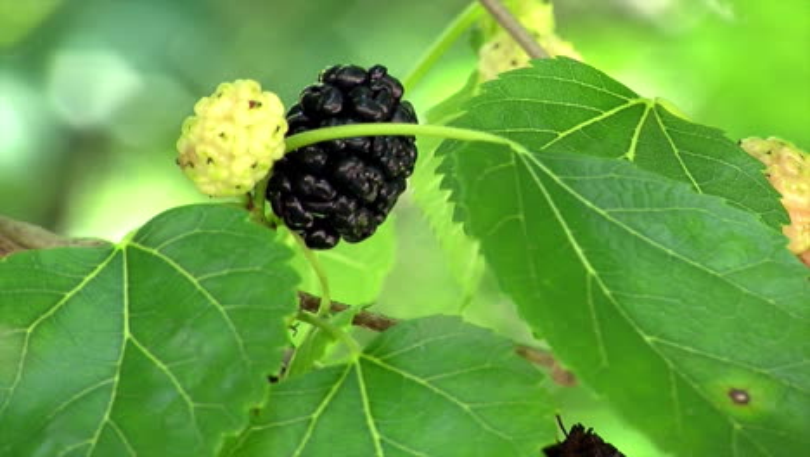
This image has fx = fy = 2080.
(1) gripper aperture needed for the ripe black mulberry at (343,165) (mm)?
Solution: ~15 mm
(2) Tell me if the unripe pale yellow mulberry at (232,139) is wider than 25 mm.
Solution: nope
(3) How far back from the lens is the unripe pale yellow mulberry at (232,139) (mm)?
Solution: ~238 mm
